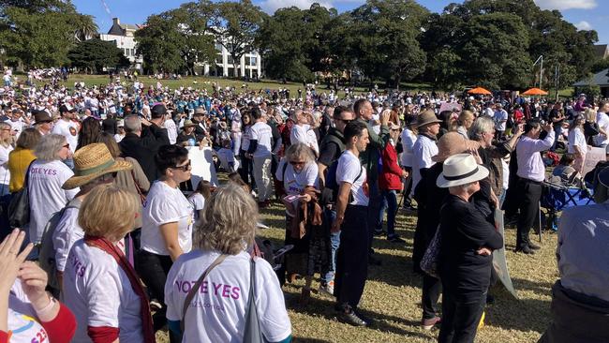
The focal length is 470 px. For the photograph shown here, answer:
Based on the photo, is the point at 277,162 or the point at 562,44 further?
the point at 562,44

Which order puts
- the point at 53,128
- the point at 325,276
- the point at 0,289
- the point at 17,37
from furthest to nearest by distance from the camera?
the point at 17,37, the point at 53,128, the point at 325,276, the point at 0,289

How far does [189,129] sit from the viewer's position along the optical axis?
863 centimetres

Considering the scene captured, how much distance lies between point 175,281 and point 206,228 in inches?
11.1

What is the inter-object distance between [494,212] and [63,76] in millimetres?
57001

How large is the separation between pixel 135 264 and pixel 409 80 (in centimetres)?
6519

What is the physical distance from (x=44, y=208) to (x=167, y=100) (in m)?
25.4

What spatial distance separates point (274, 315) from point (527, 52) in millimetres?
71054

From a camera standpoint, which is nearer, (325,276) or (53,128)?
(325,276)

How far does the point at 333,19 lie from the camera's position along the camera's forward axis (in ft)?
250

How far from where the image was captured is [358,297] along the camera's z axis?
180 inches

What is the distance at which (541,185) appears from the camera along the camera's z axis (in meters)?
6.68

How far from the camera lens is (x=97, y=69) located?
7325 cm

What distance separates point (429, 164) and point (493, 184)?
0.91 metres

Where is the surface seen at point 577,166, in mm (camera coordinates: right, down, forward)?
(4793, -90, 8203)

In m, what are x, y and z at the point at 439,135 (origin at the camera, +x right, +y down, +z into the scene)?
(2.16, -0.58, 7.46)

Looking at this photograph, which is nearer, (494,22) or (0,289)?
(0,289)

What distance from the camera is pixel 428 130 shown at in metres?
6.00

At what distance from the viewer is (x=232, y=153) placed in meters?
10.6

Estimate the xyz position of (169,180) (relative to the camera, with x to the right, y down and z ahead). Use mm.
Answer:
(-1011, 66, 3492)

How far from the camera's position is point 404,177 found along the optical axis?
28.0 feet

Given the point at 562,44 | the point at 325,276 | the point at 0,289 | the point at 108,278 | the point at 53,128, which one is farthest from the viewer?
the point at 562,44

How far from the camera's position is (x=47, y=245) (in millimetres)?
2963
